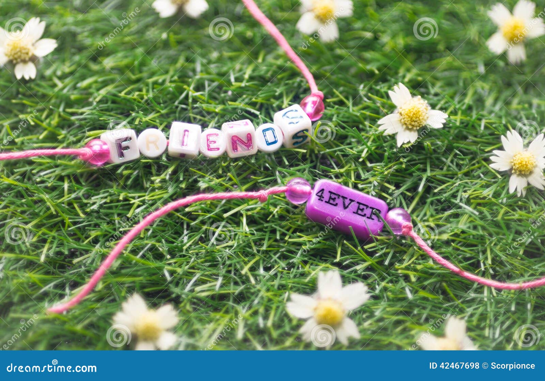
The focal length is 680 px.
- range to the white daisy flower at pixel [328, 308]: 13.1 cm
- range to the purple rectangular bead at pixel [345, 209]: 13.8 cm
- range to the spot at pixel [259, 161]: 14.6 cm
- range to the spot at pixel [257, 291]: 13.6 cm
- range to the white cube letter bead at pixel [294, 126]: 14.2 cm
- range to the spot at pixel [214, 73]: 15.5 cm
